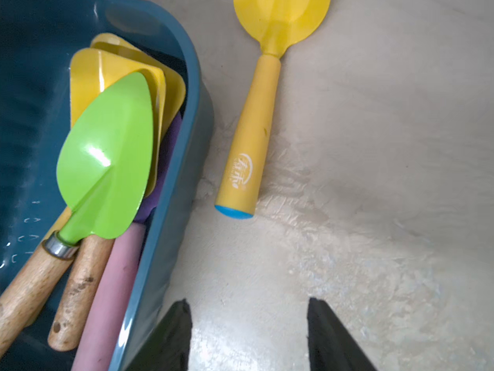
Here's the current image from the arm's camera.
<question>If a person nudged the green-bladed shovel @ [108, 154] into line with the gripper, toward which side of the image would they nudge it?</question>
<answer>right</answer>
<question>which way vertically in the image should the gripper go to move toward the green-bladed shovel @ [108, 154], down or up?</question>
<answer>up</answer>
